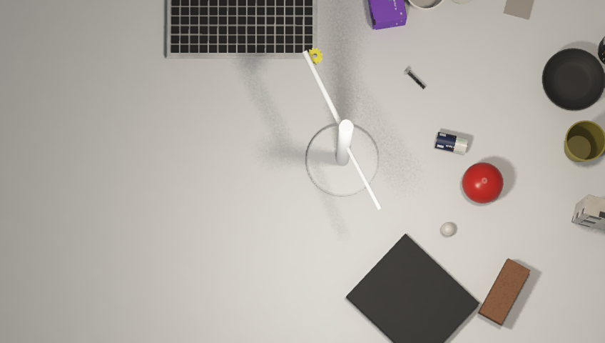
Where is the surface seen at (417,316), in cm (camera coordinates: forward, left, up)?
(361.6, -22.5, -28.2)

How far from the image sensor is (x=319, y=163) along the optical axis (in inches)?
144.39

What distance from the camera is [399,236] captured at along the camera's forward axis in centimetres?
366.2

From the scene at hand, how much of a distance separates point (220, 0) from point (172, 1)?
0.319ft

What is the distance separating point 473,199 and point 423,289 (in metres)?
0.20

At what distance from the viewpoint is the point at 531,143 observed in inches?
145.03

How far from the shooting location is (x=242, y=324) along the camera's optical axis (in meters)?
3.64

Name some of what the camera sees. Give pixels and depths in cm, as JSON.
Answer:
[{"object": "battery", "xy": [451, 143], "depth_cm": 365.2}, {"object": "ball", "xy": [447, 229], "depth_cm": 363.5}]

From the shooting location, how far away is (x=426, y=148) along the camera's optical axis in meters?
3.68

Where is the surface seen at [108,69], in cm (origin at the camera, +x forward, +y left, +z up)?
(370.9, 38.7, 20.3)

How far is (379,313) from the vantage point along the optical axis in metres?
3.62

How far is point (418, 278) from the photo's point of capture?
362.6 cm

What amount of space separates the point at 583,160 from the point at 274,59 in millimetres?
645

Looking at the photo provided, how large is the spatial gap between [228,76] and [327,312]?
0.51 m

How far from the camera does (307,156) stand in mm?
3670
